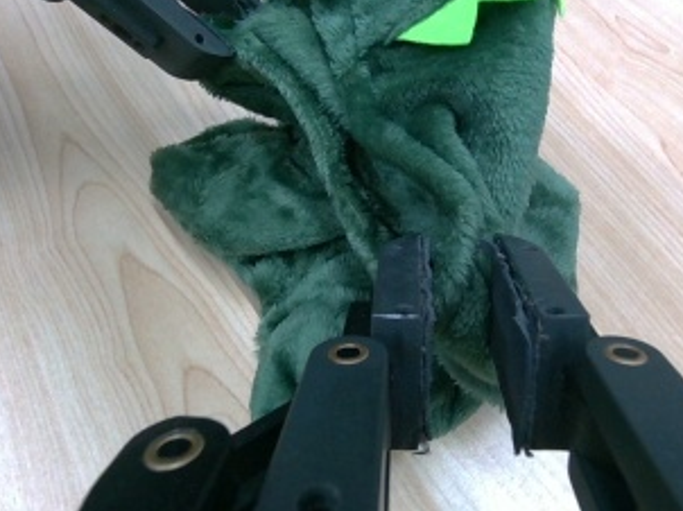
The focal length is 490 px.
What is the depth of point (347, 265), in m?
0.169
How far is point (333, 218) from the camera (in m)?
0.173
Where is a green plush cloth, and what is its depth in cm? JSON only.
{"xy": [387, 154], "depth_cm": 11.7}
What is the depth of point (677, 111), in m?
0.247
